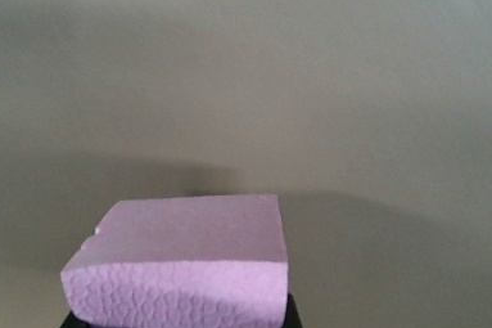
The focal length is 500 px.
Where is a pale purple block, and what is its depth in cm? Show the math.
Location: (179, 281)
Endpoints: (89, 321), (281, 321)
Size in the image = 281 − 89 = 192 px
True size ≈ 5.0 cm
Distance from the camera = focal length × true size / size in the image = 500 × 5.0 / 192 = 13.0 cm
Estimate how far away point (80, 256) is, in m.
0.13
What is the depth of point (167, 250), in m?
0.13
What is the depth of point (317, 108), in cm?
21.8
